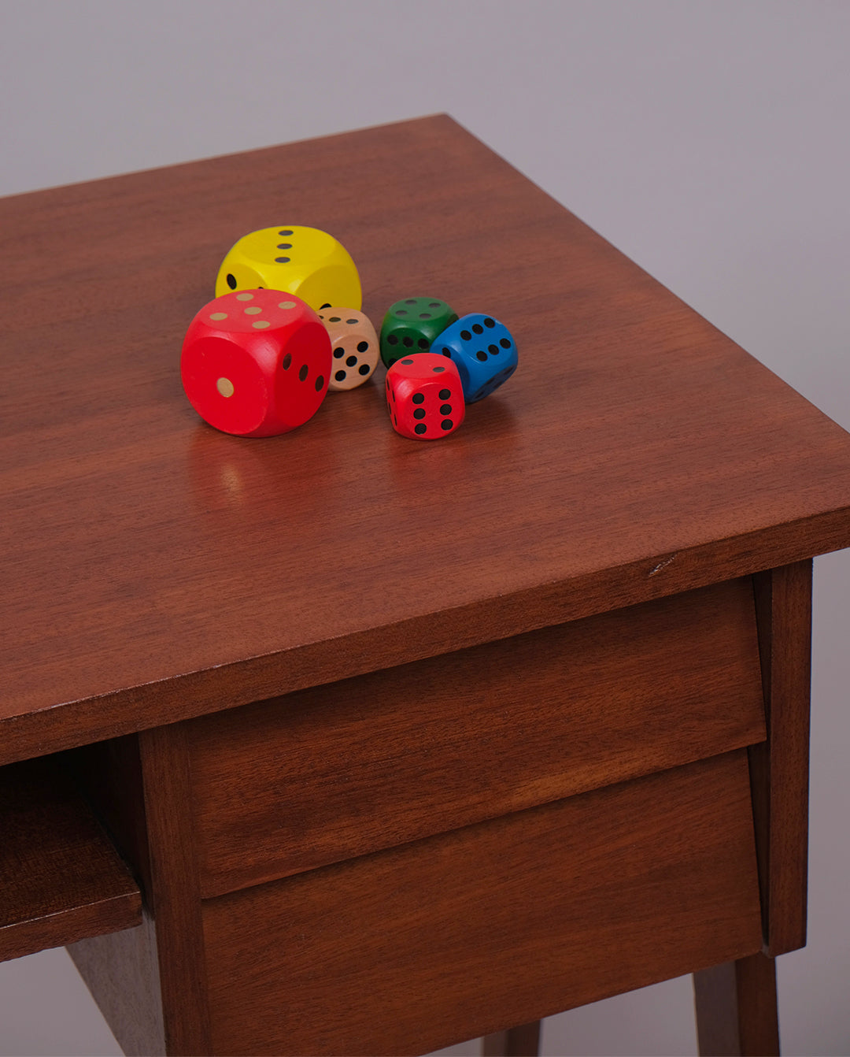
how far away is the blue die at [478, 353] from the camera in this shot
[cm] about 183.4 centimetres
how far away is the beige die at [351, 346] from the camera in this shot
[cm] about 186.2 centimetres
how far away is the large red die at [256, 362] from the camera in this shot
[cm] about 179.1 centimetres
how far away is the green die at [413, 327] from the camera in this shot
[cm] about 187.9 centimetres
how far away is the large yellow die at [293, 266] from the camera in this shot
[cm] about 190.5 centimetres
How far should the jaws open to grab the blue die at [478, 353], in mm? about 56 millimetres
